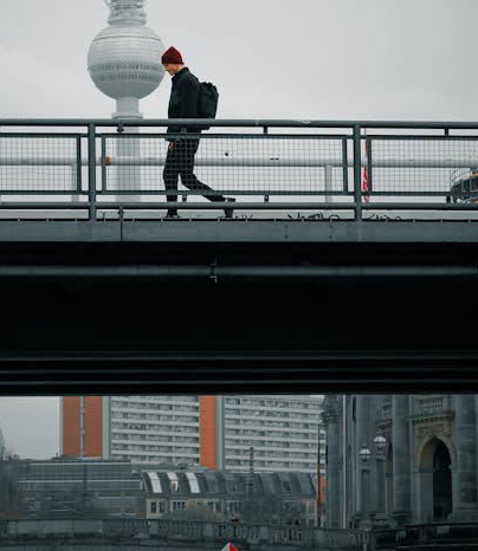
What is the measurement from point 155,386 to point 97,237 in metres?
8.02

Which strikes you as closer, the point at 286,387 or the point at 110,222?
the point at 110,222

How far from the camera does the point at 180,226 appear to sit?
75.3 feet

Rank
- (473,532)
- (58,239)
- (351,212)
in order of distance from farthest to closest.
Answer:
(473,532), (351,212), (58,239)

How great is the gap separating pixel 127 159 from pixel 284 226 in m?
3.33

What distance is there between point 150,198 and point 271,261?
240 inches

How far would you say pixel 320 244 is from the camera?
22980 mm

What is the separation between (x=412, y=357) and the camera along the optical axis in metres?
25.1

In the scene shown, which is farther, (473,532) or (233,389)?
(473,532)

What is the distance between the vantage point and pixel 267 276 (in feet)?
76.3

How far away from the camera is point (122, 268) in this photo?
908 inches

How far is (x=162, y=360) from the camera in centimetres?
2506

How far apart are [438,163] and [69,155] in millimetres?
5025

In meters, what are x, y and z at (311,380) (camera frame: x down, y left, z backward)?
(1.59, -1.11, -29.35)

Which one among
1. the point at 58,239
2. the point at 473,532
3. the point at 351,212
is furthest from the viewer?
the point at 473,532

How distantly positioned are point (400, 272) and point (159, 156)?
4425 millimetres

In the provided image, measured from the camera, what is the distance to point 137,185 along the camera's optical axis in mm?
26380

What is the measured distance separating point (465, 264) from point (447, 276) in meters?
0.27

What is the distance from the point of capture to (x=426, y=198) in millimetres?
26373

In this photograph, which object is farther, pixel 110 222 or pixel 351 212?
pixel 351 212

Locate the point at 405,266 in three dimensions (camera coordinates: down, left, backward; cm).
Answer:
(-11, -202, -2340)

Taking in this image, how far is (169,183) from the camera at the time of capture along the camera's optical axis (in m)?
25.2

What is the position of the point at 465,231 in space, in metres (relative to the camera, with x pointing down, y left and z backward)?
(-0.54, -2.75, -23.38)
